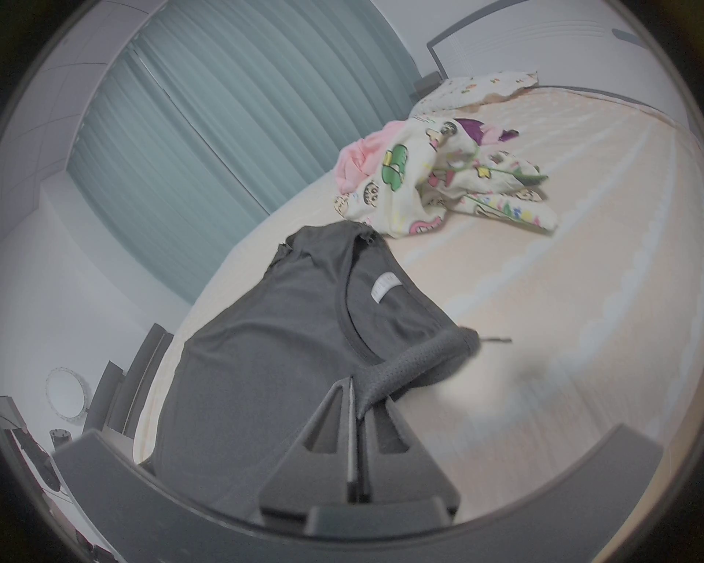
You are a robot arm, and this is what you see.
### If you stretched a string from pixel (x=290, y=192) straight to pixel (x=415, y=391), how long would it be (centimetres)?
167.6

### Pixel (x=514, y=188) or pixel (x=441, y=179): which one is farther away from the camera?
pixel (x=441, y=179)

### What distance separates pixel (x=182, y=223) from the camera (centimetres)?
139.5

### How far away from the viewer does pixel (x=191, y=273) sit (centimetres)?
174.1

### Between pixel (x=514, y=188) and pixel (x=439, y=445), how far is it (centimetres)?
21.7

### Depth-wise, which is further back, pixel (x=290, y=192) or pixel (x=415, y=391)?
pixel (x=290, y=192)

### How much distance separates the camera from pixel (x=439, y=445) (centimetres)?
7.7

